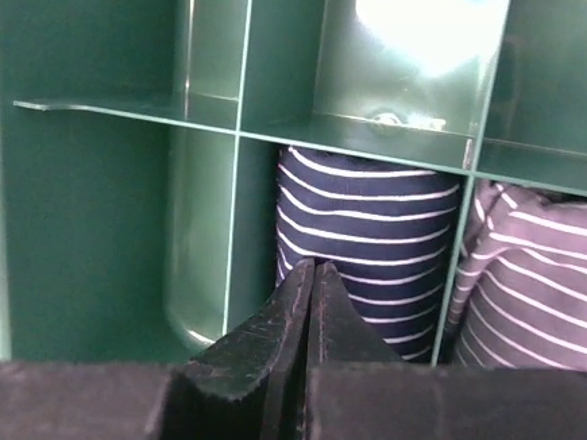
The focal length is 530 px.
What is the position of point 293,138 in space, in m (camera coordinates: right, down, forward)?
(0.000, -0.021, 0.138)

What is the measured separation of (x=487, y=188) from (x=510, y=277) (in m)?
0.025

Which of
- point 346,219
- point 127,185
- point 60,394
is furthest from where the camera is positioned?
point 127,185

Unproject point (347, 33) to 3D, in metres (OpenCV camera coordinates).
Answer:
(0.019, -0.066, 0.184)

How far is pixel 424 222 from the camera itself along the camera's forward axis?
0.454ft

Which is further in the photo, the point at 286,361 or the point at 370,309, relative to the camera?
the point at 370,309

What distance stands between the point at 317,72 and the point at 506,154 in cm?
7.5

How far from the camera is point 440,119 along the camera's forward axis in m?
0.184

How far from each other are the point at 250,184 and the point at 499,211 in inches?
2.62

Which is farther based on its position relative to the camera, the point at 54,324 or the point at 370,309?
the point at 54,324

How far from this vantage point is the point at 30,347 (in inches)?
6.57

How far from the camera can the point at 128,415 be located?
33 mm

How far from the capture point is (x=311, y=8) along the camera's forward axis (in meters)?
0.171

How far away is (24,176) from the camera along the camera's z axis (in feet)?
0.496

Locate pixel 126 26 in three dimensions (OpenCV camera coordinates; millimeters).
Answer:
(-55, -63, 176)

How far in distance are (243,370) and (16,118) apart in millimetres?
107

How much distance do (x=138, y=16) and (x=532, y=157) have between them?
136mm

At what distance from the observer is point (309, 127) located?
161mm

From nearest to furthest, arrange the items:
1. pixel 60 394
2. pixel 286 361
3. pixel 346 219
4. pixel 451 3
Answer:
pixel 60 394
pixel 286 361
pixel 346 219
pixel 451 3

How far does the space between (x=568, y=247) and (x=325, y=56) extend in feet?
0.355

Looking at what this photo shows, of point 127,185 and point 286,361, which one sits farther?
point 127,185

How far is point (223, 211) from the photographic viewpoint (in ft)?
0.726

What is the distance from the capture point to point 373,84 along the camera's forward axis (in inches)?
7.37
